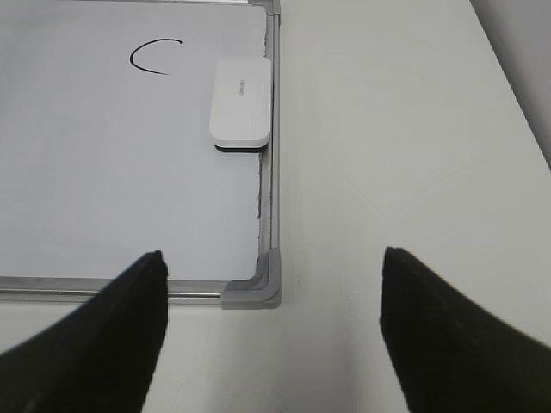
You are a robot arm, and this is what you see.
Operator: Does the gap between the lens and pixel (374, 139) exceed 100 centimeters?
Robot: no
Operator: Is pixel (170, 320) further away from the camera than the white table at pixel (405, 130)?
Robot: no
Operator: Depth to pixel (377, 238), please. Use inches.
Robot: 15 inches
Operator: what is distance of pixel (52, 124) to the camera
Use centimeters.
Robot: 45 centimeters
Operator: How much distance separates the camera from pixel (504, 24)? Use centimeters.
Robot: 56 centimeters
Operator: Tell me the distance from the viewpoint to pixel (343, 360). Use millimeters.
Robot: 318 millimeters
